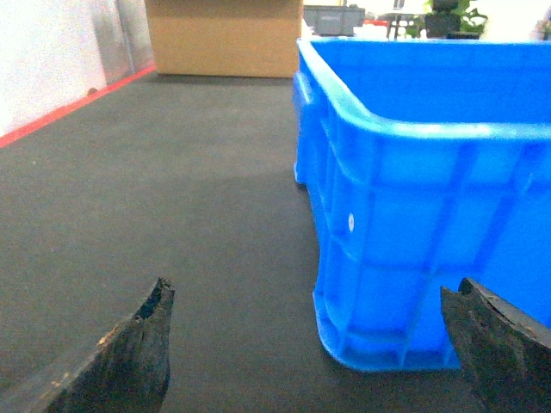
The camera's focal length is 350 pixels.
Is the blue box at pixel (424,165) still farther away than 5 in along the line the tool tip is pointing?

no

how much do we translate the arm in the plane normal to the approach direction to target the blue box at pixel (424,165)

2.0 in to the right, then 0.5 in up

